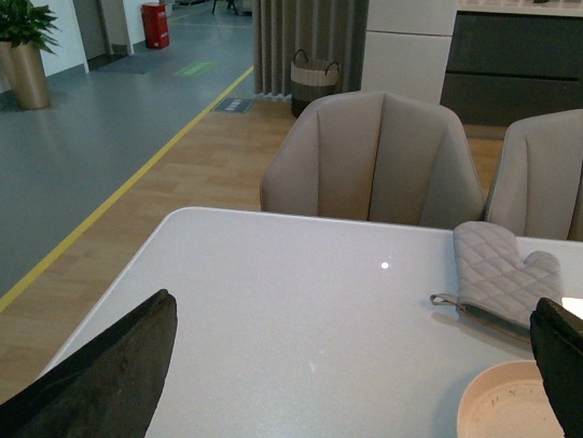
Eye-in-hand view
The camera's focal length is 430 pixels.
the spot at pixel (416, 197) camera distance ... 0.948 m
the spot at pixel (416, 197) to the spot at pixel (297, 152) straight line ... 0.282 m
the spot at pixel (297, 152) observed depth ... 0.927 m
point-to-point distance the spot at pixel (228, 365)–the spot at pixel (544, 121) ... 0.790 m
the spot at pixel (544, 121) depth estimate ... 0.866 m
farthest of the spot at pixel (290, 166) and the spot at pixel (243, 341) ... The spot at pixel (290, 166)
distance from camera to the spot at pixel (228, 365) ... 0.526 m
